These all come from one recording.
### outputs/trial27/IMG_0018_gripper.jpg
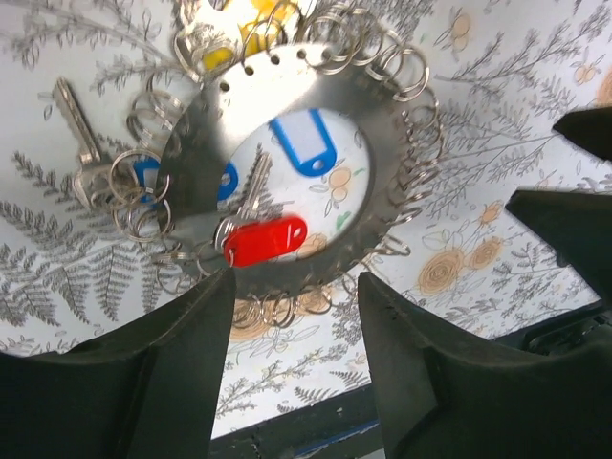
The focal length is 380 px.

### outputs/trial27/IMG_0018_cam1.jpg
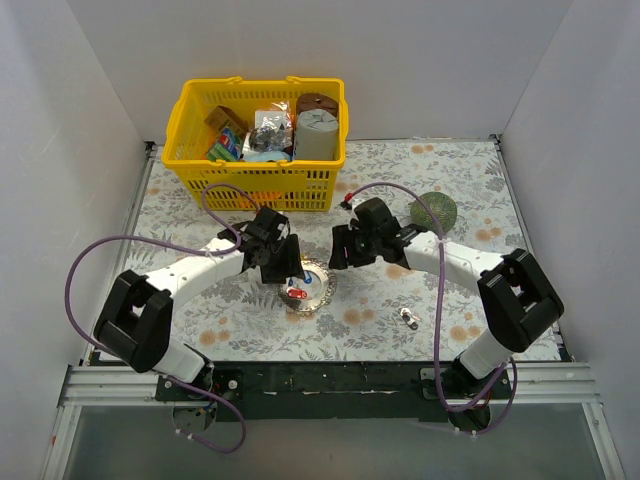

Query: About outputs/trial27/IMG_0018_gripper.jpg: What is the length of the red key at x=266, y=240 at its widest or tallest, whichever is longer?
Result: Around 0.05 meters.
